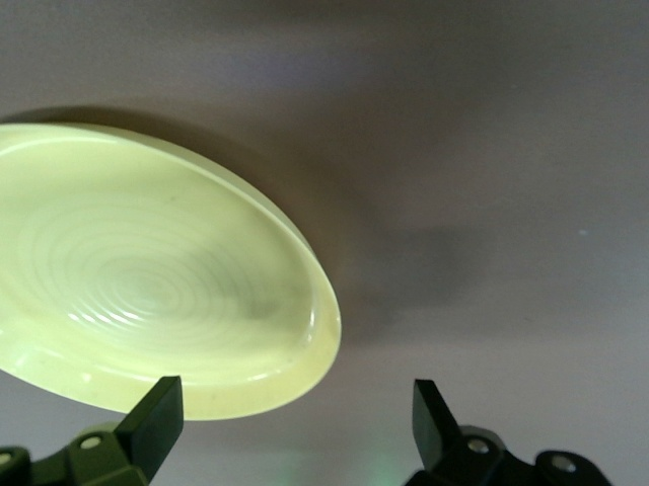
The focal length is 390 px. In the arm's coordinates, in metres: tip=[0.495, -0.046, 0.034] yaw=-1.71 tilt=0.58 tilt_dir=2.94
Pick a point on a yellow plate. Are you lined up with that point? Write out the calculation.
Yellow plate: pixel (149, 265)
Going straight down, the gripper lands at: (306, 321)
Offset right in the image ≈ -0.069 m
Offset up in the image ≈ 0.033 m
Image right, in the arm's axes = (cos(yaw), sin(yaw)) = (cos(-1.71), sin(-1.71)) = (-0.139, -0.990)
Image up, in the arm's axes = (-sin(yaw), cos(yaw)) = (0.990, -0.139)
Move = offset right × image right + offset up × image up = -0.069 × (-0.139, -0.990) + 0.033 × (0.990, -0.139) = (0.042, 0.064) m
New position = tip + move = (0.495, -0.046) + (0.042, 0.064) = (0.537, 0.018) m
Length of the move = √(0.042² + 0.064²) = 0.077 m
Lined up (within 0.02 m)? 0.077 ≥ 0.02, so no
